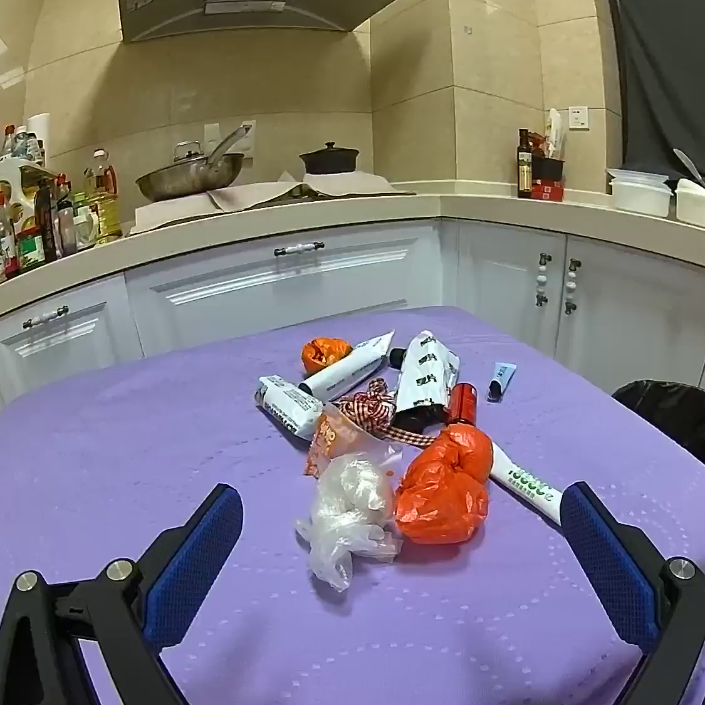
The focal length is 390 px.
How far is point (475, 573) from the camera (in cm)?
19.2
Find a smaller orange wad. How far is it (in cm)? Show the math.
Position in the image: (324, 353)
Edges: (302, 363), (343, 340)
Apparent size = sqrt((343 - 302)^2 + (363 - 340)^2) = 47 px
Actual size ≈ 5.0 cm
Distance from the camera = focal length * actual size / apparent size = 390 * 5.0 / 47 = 41.5 cm
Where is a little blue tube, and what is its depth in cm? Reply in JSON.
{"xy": [502, 380], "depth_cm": 35.7}
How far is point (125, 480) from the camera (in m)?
0.252
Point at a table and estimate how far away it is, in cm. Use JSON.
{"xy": [88, 477], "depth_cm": 25.0}
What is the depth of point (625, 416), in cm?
31.9
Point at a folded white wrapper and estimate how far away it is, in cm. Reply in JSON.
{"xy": [289, 408], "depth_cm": 31.0}
